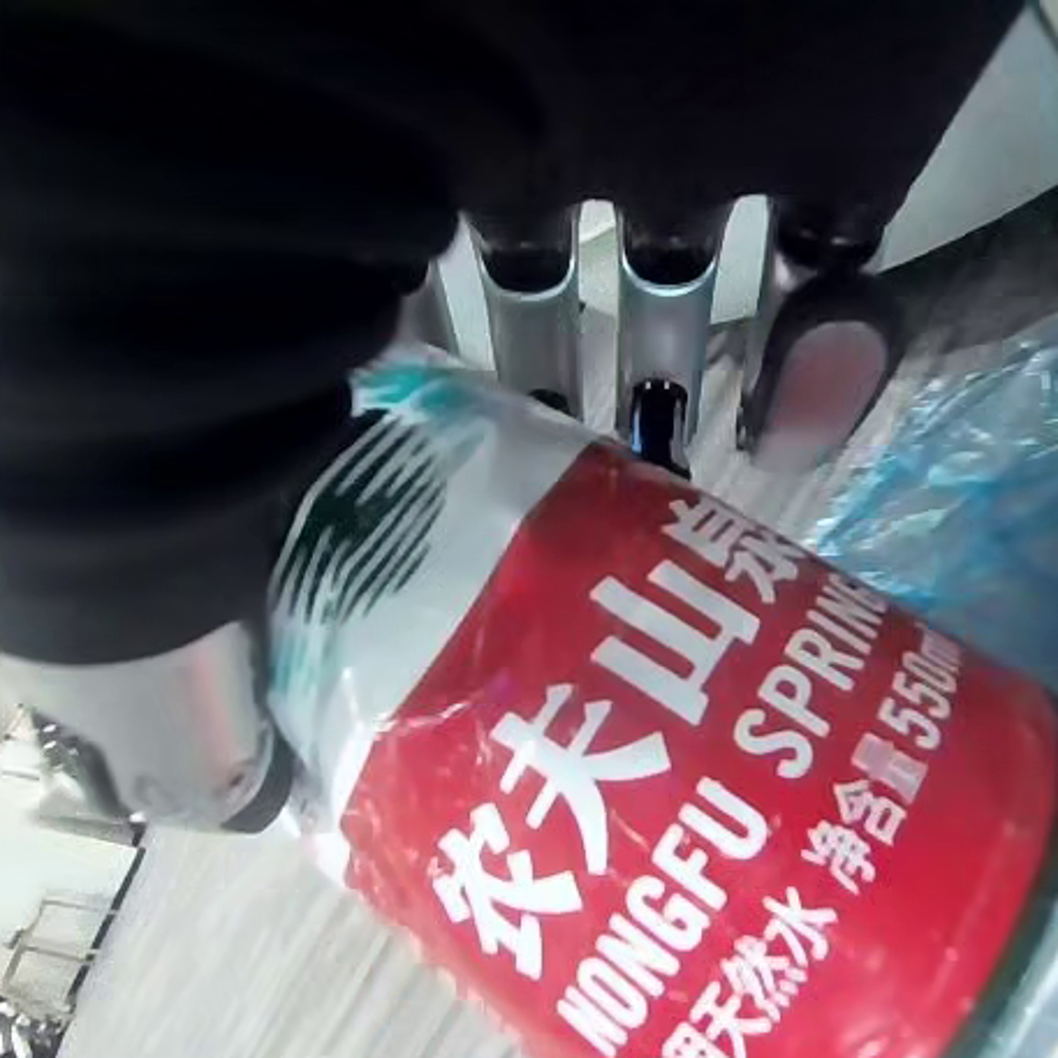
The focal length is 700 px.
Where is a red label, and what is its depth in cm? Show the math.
Location: (711, 790)
Edge pixels: (429, 670), (982, 991)
Apparent size = √((982 − 429)² + (991 − 670)²) = 639 px
Real size ≈ 5.7 cm
Distance = focal length × real size ÷ apparent size = 700 × 5.7 ÷ 639 = 6.2 cm
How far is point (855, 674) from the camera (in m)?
0.071
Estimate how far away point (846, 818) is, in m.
0.064
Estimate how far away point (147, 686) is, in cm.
6.7
